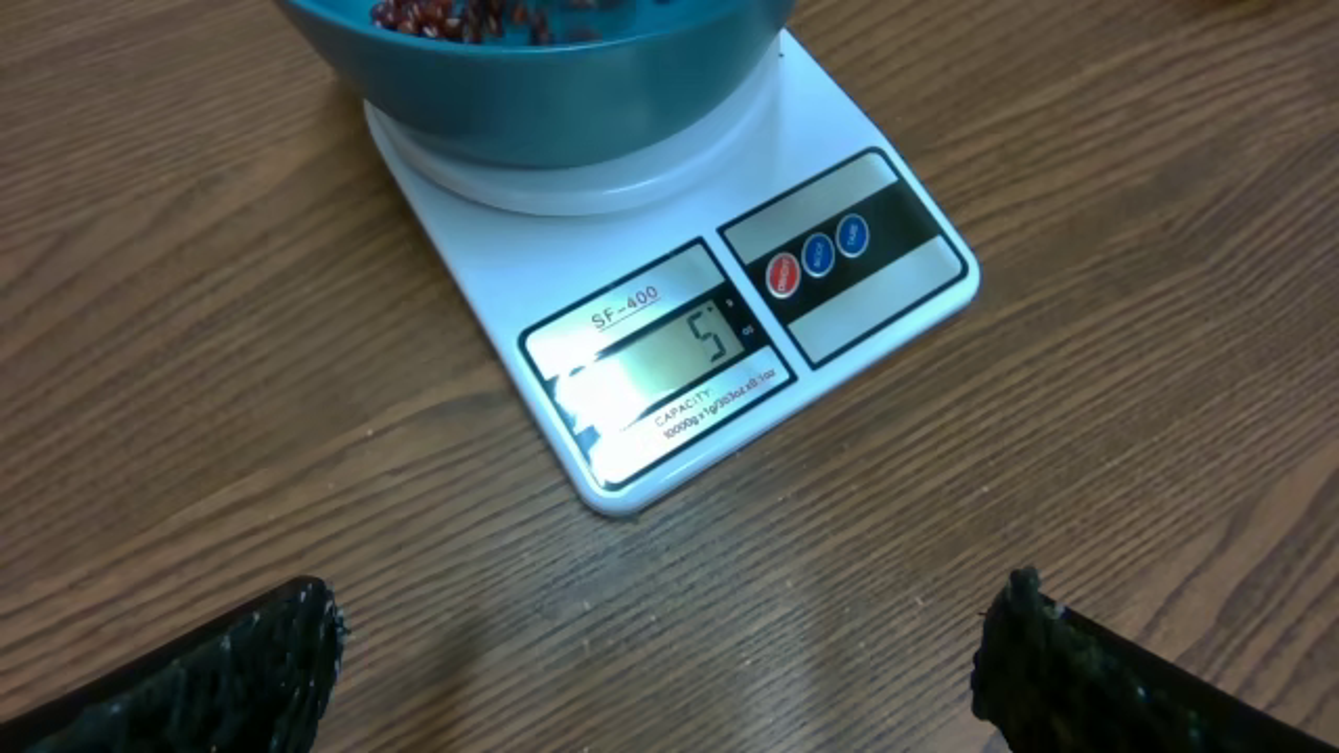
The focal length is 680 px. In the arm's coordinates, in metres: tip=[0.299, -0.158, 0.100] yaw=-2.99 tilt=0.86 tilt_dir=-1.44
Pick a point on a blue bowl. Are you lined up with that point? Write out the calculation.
Blue bowl: at (565, 105)
Spot straight below the gripper: (656, 644)
Gap right in the picture ≈ -0.025 m
Gap up in the picture ≈ 0.116 m
Picture right, in the arm's axes = (cos(yaw), sin(yaw)) = (cos(-2.99), sin(-2.99)) = (-0.989, -0.151)
Picture up, in the arm's axes = (-sin(yaw), cos(yaw)) = (0.151, -0.989)
Move = gap right × picture right + gap up × picture up = -0.025 × (-0.989, -0.151) + 0.116 × (0.151, -0.989) = (0.042, -0.111) m
New position = tip + move = (0.299, -0.158) + (0.042, -0.111) = (0.341, -0.269) m
Distance to move = √(0.042² + (-0.111)²) = 0.119 m
Lined up (within 0.02 m)? 0.119 ≥ 0.02, so no
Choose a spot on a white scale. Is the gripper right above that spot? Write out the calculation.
White scale: at (699, 275)
Spot straight below the gripper: (656, 644)
Gap right in the picture ≈ 0.011 m
Gap up in the picture ≈ 0.108 m
Picture right, in the arm's axes = (cos(yaw), sin(yaw)) = (cos(-2.99), sin(-2.99)) = (-0.989, -0.151)
Picture up, in the arm's axes = (-sin(yaw), cos(yaw)) = (0.151, -0.989)
Move = gap right × picture right + gap up × picture up = 0.011 × (-0.989, -0.151) + 0.108 × (0.151, -0.989) = (0.005, -0.108) m
New position = tip + move = (0.299, -0.158) + (0.005, -0.108) = (0.304, -0.266) m
Distance to move = √(0.005² + (-0.108)²) = 0.108 m
Lined up (within 0.02 m)? 0.108 ≥ 0.02, so no
